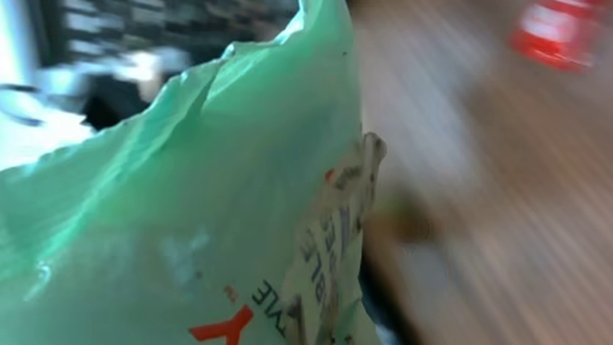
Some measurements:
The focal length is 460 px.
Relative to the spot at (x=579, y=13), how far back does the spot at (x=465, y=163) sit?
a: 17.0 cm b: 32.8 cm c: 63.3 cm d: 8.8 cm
d
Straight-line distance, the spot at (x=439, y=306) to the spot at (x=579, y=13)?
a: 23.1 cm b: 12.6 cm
a
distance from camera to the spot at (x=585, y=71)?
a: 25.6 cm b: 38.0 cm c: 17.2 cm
a
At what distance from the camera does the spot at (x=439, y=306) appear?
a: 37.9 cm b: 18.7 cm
a
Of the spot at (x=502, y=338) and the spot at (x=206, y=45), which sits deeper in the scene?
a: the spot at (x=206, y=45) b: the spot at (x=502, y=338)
a
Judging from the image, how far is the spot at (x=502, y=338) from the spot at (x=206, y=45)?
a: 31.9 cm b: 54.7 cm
a
